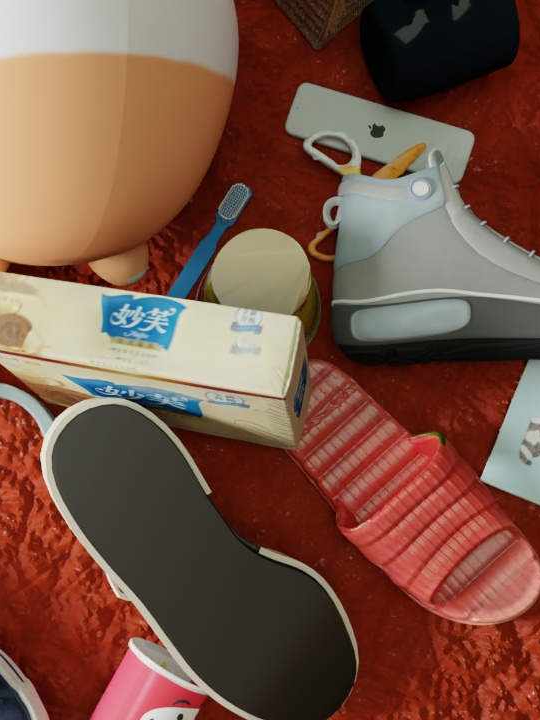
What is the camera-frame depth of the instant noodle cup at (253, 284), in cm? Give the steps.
Edges: (209, 268), (321, 314)
Actual size across the line of sight: about 8.9 cm
Apparent size = sqrt((321 - 209)^2 + (314 - 268)^2) = 121 px
Focal length: about 920 px
Distance = focal length * actual size / apparent size = 920 * 8.9 / 121 = 67.7 cm
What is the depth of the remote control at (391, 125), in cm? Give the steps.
Edges: (290, 106), (468, 160)
Actual size across the line of sight: about 15.0 cm
Apparent size = sqrt((468 - 290)^2 + (160 - 106)^2) = 186 px
Distance = focal length * actual size / apparent size = 920 * 15.0 / 186 = 74.2 cm
